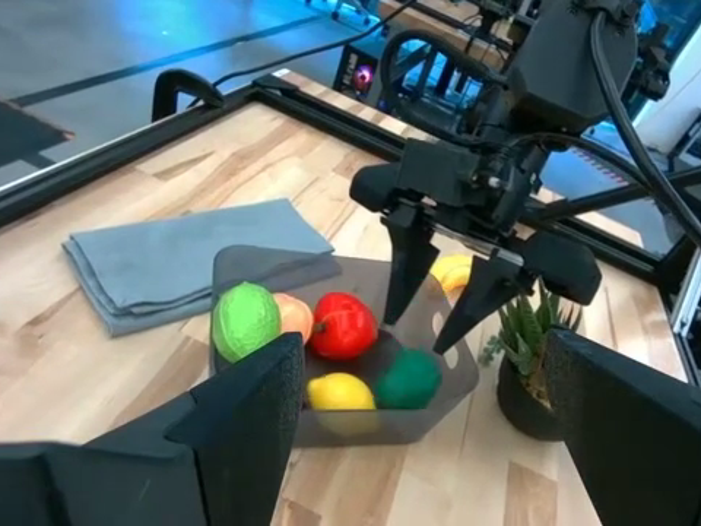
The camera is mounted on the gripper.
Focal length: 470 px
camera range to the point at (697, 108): 3681 millimetres
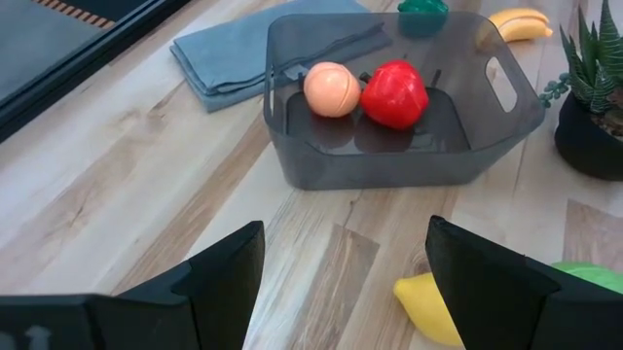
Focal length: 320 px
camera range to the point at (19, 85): 1578 millimetres
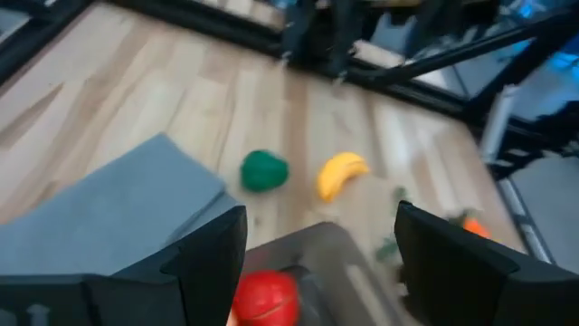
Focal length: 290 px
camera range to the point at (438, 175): 493 millimetres
